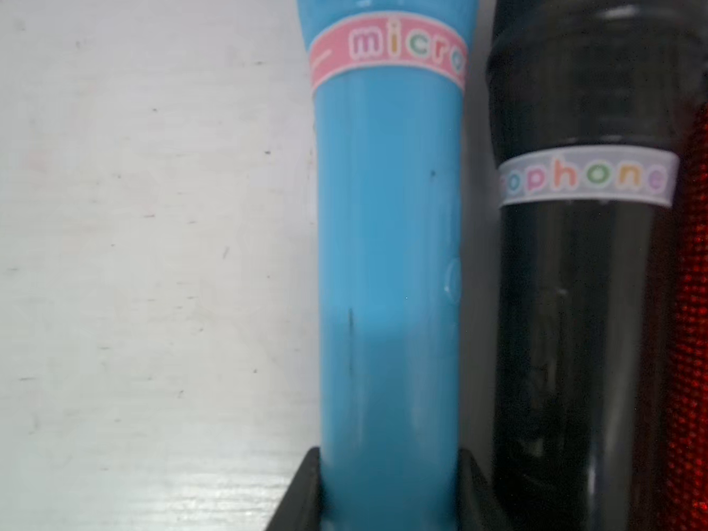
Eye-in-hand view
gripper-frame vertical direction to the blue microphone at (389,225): Up.
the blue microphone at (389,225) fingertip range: 61 millimetres.
